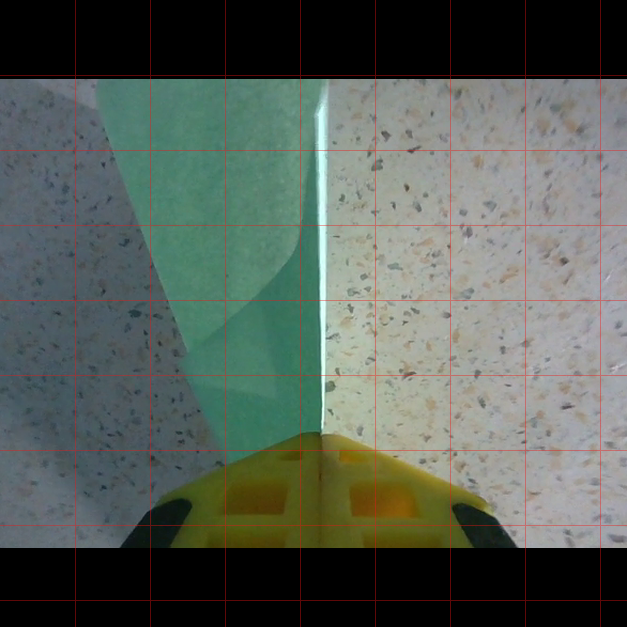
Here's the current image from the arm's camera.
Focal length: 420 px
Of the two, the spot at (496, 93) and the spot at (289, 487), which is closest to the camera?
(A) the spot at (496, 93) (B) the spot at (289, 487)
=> B
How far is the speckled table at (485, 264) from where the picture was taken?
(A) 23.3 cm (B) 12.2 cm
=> B
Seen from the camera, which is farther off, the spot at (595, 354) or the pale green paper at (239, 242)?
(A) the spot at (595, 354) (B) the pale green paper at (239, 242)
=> B
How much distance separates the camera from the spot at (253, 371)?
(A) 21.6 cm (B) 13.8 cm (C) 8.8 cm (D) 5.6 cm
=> B
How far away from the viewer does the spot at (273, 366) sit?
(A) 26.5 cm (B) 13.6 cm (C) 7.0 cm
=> B
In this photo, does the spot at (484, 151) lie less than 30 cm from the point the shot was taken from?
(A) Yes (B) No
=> A
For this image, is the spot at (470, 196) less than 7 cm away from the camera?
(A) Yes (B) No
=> B
